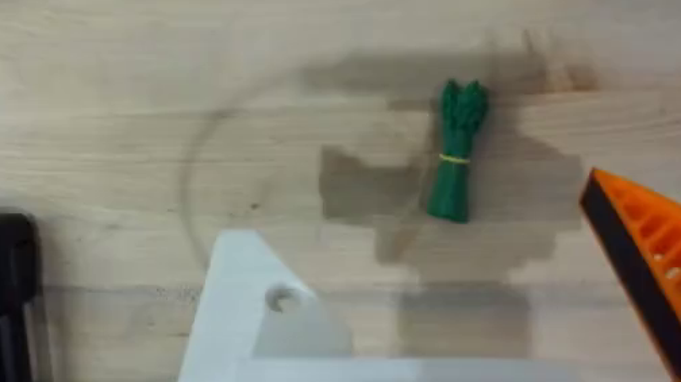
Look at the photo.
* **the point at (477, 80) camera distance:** 35.3 cm.
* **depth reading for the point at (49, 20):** 39.2 cm.
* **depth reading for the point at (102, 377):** 39.8 cm.
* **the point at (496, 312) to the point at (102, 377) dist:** 31.4 cm.
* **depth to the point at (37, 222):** 39.9 cm.
